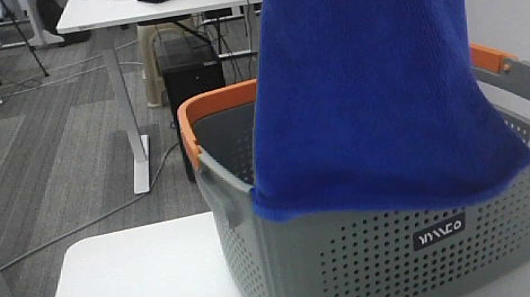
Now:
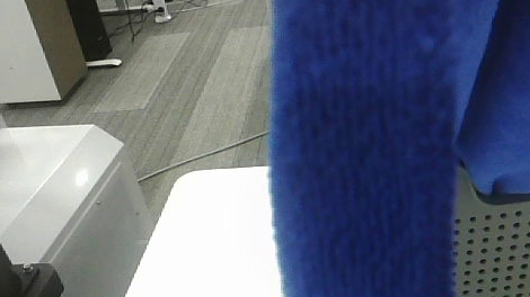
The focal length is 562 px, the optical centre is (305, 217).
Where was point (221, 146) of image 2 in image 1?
[81, 224]
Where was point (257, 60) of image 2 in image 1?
[105, 134]
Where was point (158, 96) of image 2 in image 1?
[1, 182]
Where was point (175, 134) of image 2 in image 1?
[28, 218]
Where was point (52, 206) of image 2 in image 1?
out of view
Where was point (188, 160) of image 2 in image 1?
[47, 243]
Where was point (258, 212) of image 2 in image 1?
[156, 264]
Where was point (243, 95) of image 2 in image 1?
[96, 169]
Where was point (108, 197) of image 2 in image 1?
out of view
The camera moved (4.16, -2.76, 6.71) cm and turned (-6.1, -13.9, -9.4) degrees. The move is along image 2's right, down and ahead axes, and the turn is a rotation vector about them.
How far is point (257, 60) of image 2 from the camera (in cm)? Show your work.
Match in image 1: (105, 134)
Lens distortion: small
Without the rotation = (105, 134) rotated by (6.1, 13.9, 9.4) degrees = (266, 58)
Parallax in x = 266 - 257 = 9 px, too small to triangulate
Depth ≈ 249.3 cm
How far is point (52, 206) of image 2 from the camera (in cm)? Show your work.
Match in image 1: out of view, so can't triangulate
Depth ≈ 108.9 cm
